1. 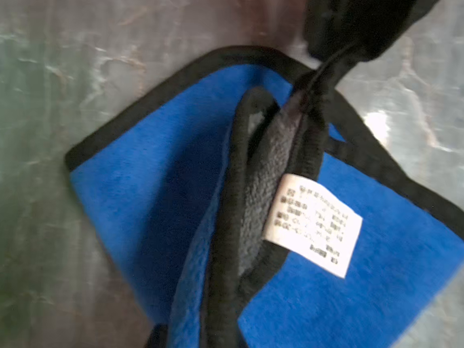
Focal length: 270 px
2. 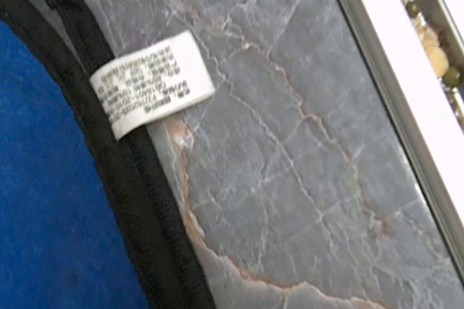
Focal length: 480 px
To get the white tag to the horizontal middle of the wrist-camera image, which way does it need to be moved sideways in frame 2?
Right.
